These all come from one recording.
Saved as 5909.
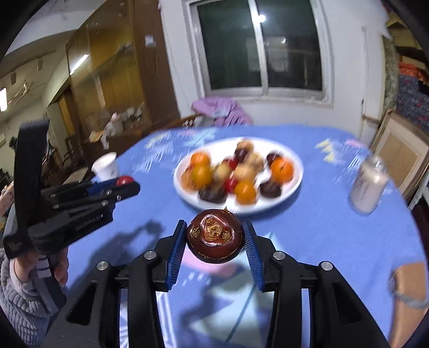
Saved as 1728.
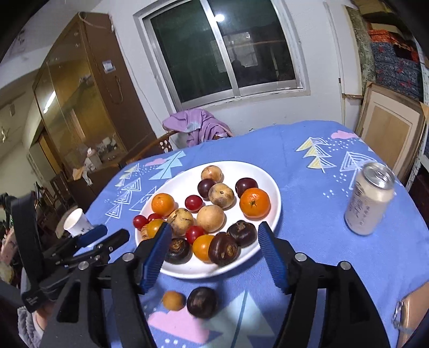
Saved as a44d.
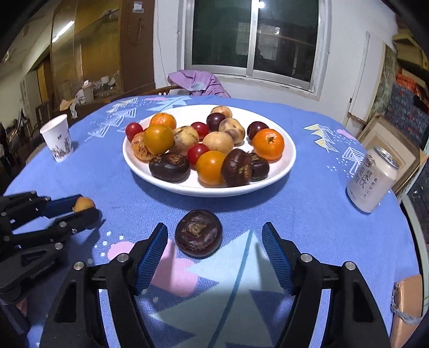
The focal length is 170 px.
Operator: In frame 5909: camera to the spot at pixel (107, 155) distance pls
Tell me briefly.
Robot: Looks like 37.7 centimetres.
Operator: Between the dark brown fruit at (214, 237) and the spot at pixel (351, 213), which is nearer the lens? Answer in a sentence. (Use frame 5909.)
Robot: I'd say the dark brown fruit at (214, 237).
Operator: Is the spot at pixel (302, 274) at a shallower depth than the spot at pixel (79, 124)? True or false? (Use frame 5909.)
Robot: True
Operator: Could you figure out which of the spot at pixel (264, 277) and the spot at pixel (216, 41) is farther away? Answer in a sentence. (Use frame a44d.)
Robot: I think the spot at pixel (216, 41).
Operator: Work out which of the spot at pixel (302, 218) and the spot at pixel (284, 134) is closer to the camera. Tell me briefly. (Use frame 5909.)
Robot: The spot at pixel (302, 218), I think.
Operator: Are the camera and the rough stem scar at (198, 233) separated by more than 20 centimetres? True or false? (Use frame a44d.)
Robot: False
